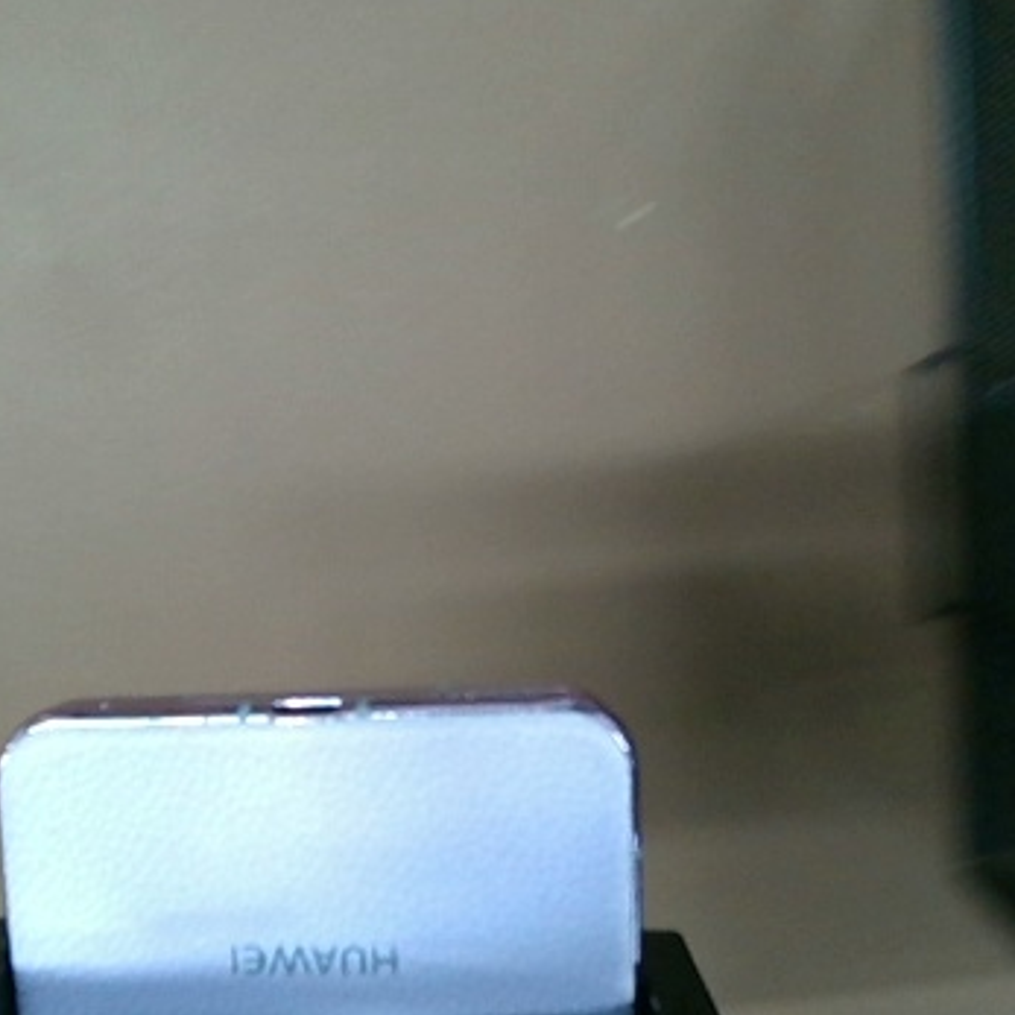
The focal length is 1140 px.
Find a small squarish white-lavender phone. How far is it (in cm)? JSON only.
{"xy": [326, 931], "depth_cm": 13.6}
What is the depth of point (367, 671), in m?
0.402
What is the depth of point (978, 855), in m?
0.415
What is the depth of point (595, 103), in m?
0.365
